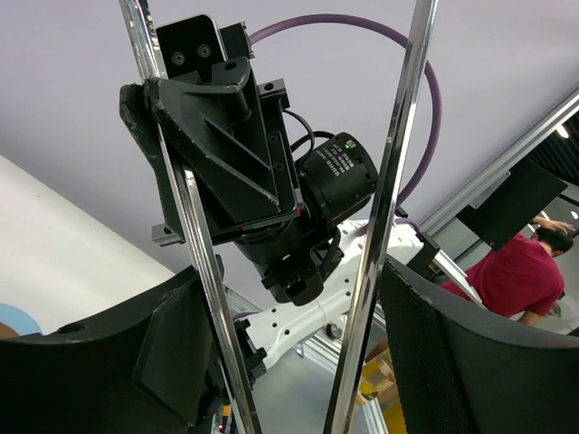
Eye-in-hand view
Q: Could you tell me how far apart point (231, 81) and point (528, 186) really are (cm)?
A: 79.6
Q: Could you tell me how far apart point (6, 275) and point (44, 128) really are (cm)?
A: 30.2
Q: Could you tell me how far apart point (351, 46) and point (213, 214) really are (cm)?
A: 56.8
Q: what depth is point (213, 214) at
I need it in cm.
A: 15.3
Q: depth check: point (528, 186) beyond point (231, 81)?
A: Yes.
Q: Need depth of point (44, 128) from the camera. I need it in cm.
A: 62.9
Q: does point (6, 275) sit closer to the lens than point (351, 46) does
A: Yes.
Q: Need depth of point (498, 25) from the camera. I need it in cm.
A: 61.1
